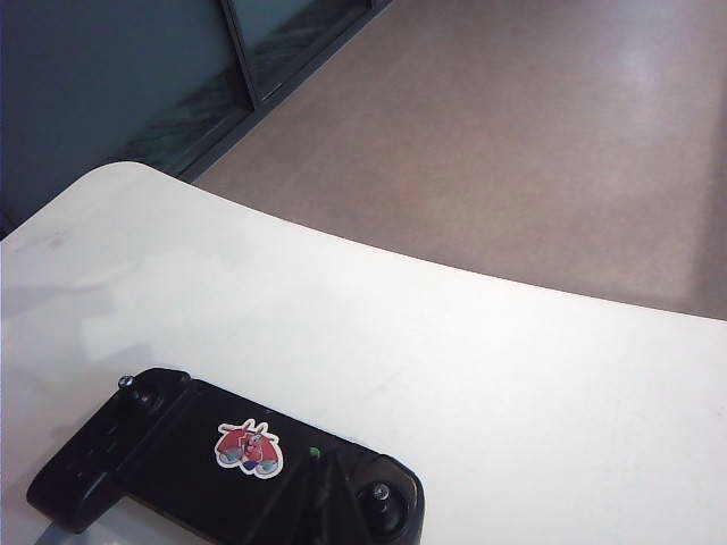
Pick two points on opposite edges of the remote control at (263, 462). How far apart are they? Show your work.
Physical size ≈ 21.3 cm
Edges: (63, 445), (415, 475)
Size in pixels = √((415 − 63)² + (475 − 445)²) = 353 px
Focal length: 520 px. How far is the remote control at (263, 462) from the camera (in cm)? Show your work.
Distance from the camera = focal length × physical size ÷ size in pixels = 520 × 21.3 ÷ 353 = 31.4 cm
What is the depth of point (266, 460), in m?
0.310
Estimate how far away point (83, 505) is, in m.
0.294
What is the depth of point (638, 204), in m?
1.502
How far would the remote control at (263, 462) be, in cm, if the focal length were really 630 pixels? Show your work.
Distance from the camera = focal length × physical size ÷ size in pixels = 630 × 21.3 ÷ 353 = 38.0 cm
